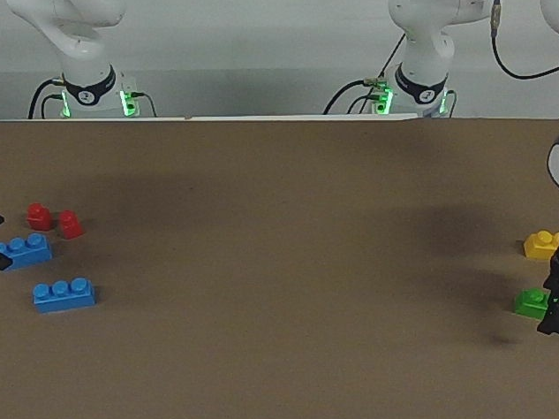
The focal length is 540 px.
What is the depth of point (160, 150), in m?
1.186
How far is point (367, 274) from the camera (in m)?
1.014
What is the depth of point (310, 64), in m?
1.912
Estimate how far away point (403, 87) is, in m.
1.325
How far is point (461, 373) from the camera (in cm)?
90.4
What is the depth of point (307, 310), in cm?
96.9
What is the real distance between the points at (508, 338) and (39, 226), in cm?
88.5
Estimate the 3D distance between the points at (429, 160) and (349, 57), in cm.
84.3
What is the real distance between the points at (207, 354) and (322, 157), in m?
0.503
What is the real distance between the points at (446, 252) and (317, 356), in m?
0.335
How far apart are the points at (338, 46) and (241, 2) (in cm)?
37.3
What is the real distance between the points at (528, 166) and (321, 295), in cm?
56.1
